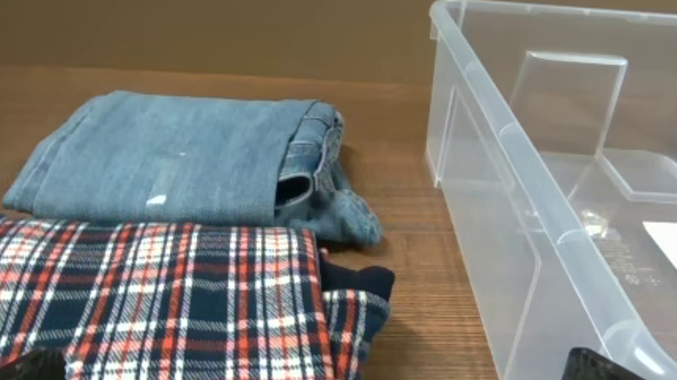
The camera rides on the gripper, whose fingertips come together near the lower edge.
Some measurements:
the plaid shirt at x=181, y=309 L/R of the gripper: left
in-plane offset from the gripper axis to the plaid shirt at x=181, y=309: left 2.6 inches, down 3.6 inches
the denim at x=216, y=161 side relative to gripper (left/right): left
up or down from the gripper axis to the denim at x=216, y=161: down
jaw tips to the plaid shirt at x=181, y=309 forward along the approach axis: 5.2 inches
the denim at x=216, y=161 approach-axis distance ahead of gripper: 10.4 inches
